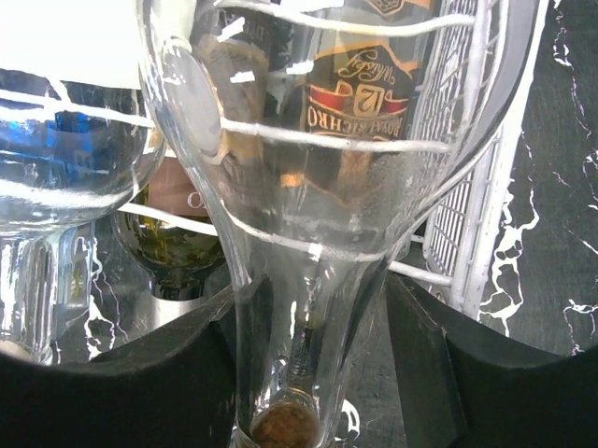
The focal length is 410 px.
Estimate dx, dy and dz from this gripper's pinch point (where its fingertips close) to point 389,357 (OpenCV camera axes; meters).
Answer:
(0.050, 0.068, 0.113)

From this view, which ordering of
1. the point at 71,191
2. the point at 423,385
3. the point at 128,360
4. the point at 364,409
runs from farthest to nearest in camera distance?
1. the point at 364,409
2. the point at 71,191
3. the point at 423,385
4. the point at 128,360

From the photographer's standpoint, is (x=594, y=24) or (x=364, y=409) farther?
(x=364, y=409)

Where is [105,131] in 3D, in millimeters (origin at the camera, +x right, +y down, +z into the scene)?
(-74, -35, 160)

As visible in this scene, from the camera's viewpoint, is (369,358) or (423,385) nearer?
(423,385)

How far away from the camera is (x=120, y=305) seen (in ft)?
0.977

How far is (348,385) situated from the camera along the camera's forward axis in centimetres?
26.9

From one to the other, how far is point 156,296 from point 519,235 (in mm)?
215

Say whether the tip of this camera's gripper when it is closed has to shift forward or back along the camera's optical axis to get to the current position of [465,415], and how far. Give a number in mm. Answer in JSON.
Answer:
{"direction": "back", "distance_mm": 84}

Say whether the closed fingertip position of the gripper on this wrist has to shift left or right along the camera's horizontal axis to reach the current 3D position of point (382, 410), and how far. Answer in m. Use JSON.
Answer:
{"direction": "right", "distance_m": 0.047}

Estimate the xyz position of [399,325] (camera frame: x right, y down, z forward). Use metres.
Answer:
(0.031, 0.031, 0.122)

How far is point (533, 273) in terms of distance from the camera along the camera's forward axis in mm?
237

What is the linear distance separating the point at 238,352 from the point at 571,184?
220mm

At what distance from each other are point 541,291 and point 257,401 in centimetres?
20.2

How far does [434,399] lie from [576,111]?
218mm

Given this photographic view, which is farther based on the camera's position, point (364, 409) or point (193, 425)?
point (364, 409)

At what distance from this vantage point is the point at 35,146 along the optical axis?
0.486ft

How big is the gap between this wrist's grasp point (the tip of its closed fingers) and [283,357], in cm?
4.1

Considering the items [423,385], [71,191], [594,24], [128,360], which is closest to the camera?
[128,360]

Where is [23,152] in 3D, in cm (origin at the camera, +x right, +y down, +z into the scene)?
(-9.5, -2.5, 14.6)

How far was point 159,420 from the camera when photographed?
0.206 feet

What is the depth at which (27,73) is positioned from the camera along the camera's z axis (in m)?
0.149

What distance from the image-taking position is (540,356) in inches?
2.70

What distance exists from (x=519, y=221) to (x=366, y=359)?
0.429 ft

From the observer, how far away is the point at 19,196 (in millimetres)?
143

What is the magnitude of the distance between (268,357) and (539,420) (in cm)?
7.8

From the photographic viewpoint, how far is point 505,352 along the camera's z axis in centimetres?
7.1
